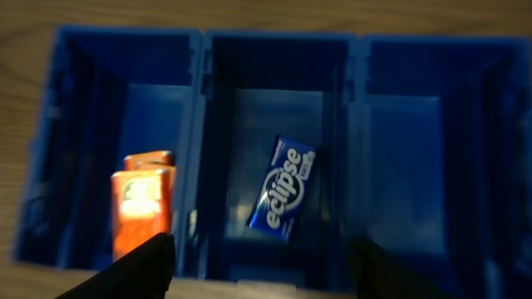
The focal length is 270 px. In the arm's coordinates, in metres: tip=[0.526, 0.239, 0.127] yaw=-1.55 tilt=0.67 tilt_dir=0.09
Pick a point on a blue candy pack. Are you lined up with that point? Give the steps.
Blue candy pack: at (283, 199)
Spot straight below the gripper: (273, 217)
Offset right in the image ≈ 0.007 m
Offset up in the image ≈ 0.013 m
Image right, in the arm's axes = (cos(yaw), sin(yaw)) = (cos(-1.55), sin(-1.55)) = (0.021, -1.000)
Image up, in the arm's axes = (-sin(yaw), cos(yaw)) = (1.000, 0.021)
Move = offset right · image right + offset up · image up = 0.007 · (0.021, -1.000) + 0.013 · (1.000, 0.021) = (0.013, -0.007) m
New position = tip + move = (0.526, 0.239) + (0.013, -0.007) = (0.539, 0.232) m
Length of the move = √(0.013² + (-0.007)²) = 0.015 m
Lined up (within 0.02 m)? 0.015 < 0.02, so yes
